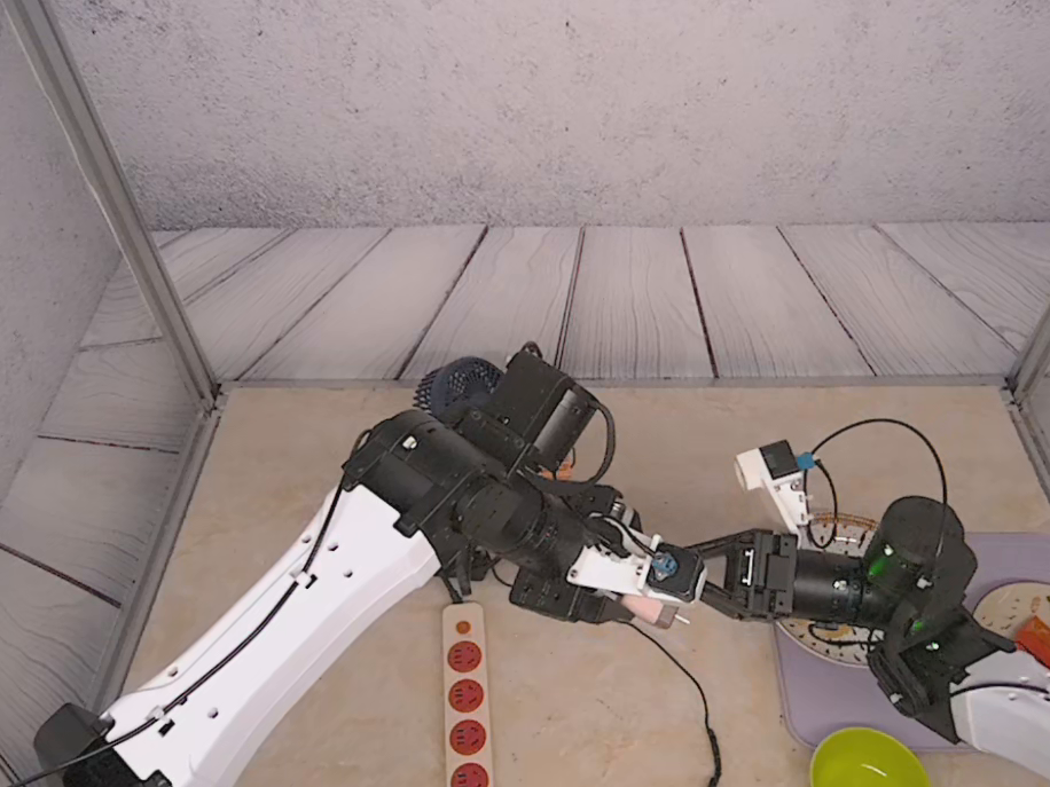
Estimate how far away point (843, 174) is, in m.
1.025
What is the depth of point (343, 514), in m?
0.477
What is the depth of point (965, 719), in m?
0.598
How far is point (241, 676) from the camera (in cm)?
43.3
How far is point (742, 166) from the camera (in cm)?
101.3
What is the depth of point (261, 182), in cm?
103.4
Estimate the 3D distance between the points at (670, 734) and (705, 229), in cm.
60.2
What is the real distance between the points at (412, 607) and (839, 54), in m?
0.769
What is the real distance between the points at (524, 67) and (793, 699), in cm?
73.6
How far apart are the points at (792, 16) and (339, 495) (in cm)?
71.7
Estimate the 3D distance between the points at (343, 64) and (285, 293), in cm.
33.8
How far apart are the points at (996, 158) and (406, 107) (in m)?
0.682
